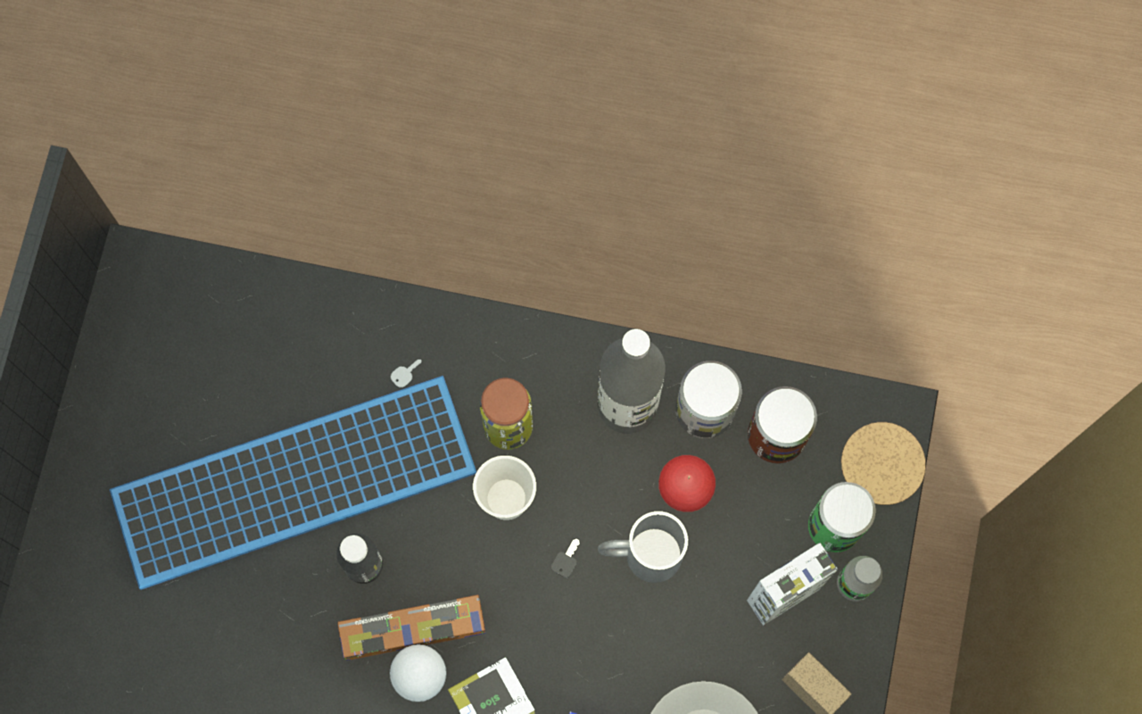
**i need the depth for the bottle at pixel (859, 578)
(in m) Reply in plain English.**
Somewhere near 2.35 metres.

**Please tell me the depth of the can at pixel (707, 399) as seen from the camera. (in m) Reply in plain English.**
Depth: 2.40 metres.

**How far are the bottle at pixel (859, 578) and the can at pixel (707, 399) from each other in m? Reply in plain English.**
About 0.28 metres, straight-line.

